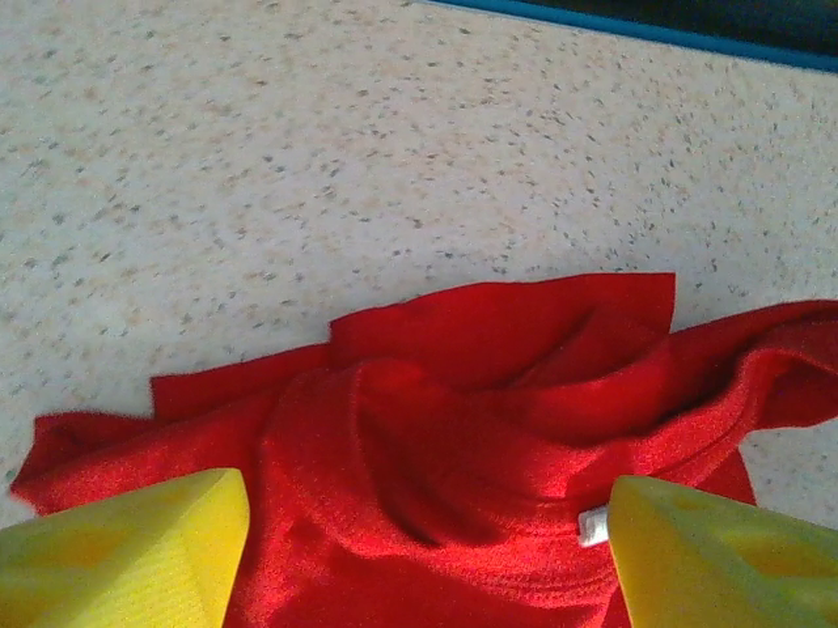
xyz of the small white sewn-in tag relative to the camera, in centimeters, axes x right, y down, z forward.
(5.0, 5.9, 14.5)
